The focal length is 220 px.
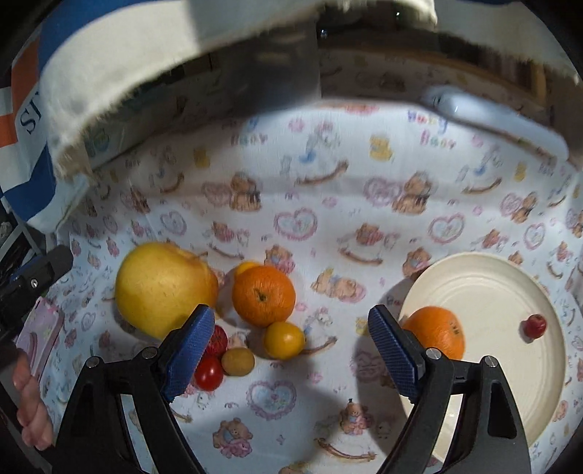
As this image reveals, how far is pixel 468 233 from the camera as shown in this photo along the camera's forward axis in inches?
6.12

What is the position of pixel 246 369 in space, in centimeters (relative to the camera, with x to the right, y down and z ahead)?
(-3.2, 8.8, 13.9)

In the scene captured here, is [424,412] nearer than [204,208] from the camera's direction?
Yes

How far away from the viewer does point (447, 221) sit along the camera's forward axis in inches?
6.06

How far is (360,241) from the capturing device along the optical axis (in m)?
0.185

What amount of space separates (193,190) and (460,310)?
25.6 cm

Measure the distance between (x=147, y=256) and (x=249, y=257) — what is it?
0.341ft

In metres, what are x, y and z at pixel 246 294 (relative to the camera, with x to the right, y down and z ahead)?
(-0.032, 0.035, 0.158)

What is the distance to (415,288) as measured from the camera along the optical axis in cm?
15.2

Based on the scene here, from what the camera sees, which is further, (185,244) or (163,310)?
(185,244)

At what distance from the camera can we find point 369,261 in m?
0.195

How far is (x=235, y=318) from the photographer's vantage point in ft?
0.618

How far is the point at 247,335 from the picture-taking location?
175 mm

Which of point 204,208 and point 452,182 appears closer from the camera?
point 452,182

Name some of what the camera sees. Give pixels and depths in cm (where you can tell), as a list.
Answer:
- small red fruit [535,325]
- big yellow fruit [164,284]: 12.9 cm
- cream plate [510,292]
- small tan fruit [238,361]: 13.9 cm
- small yellow fruit [283,340]: 14.4 cm

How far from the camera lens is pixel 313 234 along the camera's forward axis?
19.0cm

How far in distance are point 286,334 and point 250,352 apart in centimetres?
3.1

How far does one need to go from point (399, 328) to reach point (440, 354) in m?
0.023
